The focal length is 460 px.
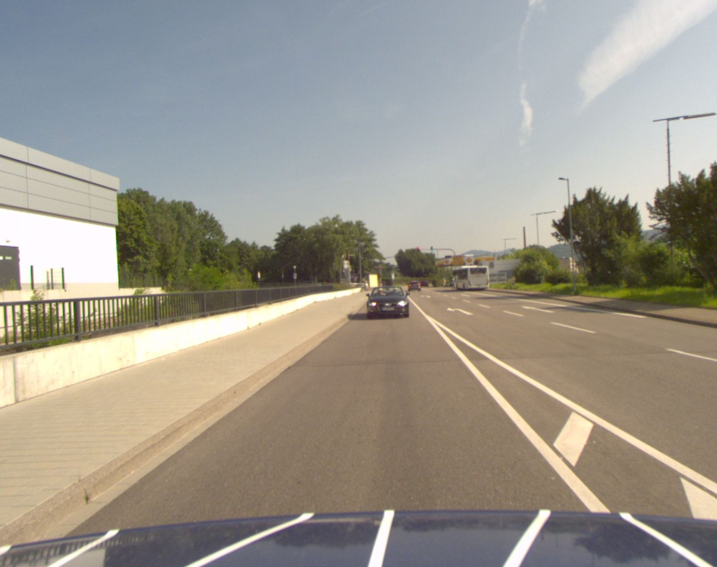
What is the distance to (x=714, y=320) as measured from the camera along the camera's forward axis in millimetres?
13411

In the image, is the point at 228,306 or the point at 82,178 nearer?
the point at 228,306

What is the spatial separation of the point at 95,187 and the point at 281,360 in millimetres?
23462

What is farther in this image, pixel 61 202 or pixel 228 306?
pixel 61 202

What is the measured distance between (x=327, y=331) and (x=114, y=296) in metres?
19.7

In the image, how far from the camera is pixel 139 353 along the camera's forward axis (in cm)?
915

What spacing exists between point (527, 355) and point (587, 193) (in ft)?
99.7

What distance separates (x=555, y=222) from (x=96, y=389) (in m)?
34.5

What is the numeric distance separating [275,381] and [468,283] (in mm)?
49170

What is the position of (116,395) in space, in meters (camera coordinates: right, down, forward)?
(-3.56, 1.67, 7.14)

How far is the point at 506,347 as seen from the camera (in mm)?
10732

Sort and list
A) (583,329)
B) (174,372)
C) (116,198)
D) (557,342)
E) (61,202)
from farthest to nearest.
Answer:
(116,198)
(61,202)
(583,329)
(557,342)
(174,372)

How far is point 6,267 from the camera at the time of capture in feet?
71.9

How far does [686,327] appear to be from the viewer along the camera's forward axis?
13.3 m

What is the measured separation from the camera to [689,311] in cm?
1609

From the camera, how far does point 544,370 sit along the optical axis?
8010 mm

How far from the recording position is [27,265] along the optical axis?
75.3 ft

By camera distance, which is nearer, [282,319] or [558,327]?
[558,327]

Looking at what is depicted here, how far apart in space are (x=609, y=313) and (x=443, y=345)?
11211mm

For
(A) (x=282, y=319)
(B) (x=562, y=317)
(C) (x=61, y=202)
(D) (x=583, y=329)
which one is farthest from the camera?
(C) (x=61, y=202)

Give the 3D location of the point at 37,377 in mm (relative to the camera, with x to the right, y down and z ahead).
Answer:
(-4411, 1308, 6732)

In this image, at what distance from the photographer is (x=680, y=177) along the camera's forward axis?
21126 mm

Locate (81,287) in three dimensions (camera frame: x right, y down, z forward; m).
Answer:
(-15.02, 0.22, 26.38)
